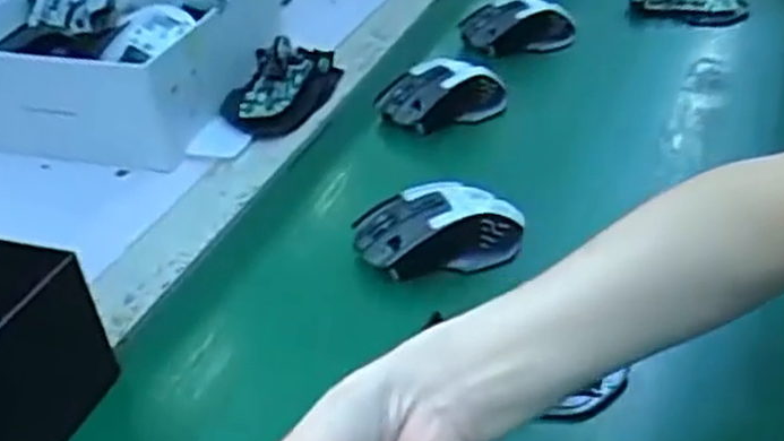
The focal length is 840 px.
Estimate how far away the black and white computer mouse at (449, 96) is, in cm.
70.3
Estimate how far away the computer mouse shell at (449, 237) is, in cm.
55.2
